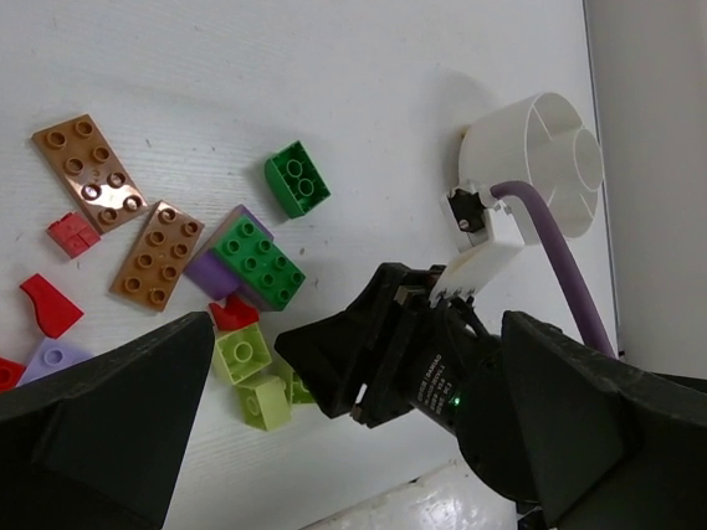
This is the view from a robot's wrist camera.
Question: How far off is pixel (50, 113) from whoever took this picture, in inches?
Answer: 11.0 in.

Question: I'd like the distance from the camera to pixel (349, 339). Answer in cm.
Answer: 29.8 cm.

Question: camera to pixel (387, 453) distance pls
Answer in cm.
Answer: 41.7 cm.

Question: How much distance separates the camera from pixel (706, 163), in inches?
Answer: 27.9 in.

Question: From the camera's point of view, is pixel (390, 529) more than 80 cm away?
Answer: No.

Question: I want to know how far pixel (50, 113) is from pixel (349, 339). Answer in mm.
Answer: 215 mm.

